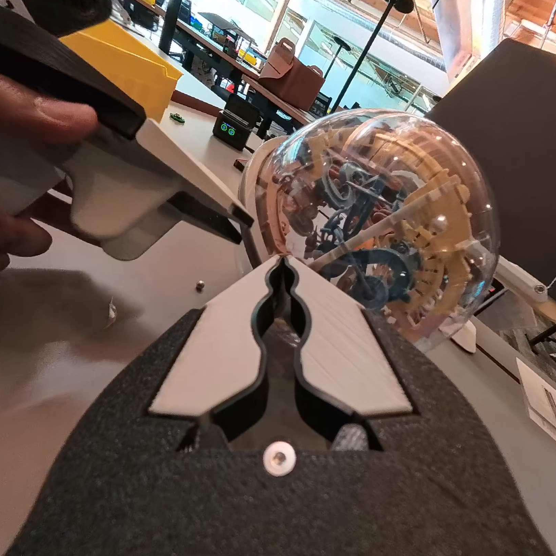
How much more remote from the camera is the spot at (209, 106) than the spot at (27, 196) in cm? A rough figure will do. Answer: 62 centimeters
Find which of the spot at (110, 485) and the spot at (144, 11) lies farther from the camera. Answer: the spot at (144, 11)
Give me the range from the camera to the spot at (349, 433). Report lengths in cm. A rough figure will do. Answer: 6 centimeters
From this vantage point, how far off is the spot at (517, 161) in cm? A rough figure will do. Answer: 41 centimeters
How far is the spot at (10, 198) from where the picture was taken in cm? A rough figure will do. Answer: 13 centimeters
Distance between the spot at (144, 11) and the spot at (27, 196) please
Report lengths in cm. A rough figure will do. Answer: 474 centimeters
